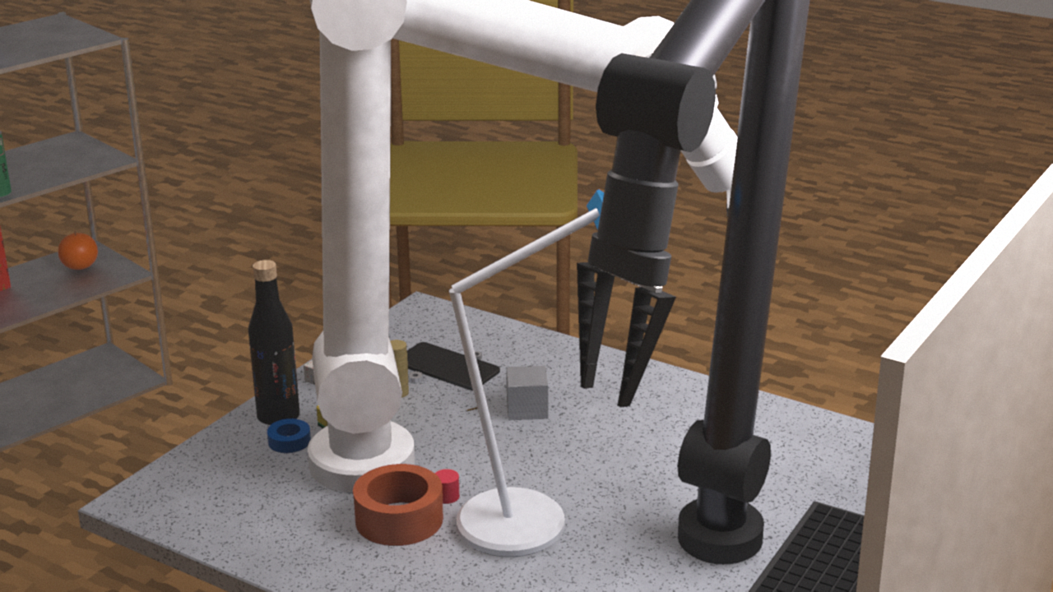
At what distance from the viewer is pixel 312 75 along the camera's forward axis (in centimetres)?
545.5

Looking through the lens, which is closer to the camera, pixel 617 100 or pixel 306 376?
pixel 617 100

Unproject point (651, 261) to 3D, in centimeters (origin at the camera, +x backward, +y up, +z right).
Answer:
(-146.1, 3.2, 11.6)

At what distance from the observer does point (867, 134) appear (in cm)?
489.5

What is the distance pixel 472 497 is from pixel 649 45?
0.602m

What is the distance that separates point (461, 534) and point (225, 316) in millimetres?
2045

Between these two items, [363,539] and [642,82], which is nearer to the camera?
[642,82]

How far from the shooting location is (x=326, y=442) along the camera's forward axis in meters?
2.059

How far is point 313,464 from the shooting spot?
202.9cm

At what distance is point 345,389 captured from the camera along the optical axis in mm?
1952

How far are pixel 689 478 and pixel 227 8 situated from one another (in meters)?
4.742

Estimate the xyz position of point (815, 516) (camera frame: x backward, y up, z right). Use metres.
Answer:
(-1.930, -0.271, 0.355)

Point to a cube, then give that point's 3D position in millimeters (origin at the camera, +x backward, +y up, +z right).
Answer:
(526, 392), at (-2153, -132, 1)

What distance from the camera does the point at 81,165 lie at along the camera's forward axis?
3.279 metres

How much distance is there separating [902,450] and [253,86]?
4.321 meters

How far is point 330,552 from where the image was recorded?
190.3 cm

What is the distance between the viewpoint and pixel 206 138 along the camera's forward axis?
16.135 ft

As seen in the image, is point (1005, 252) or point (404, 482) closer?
point (1005, 252)
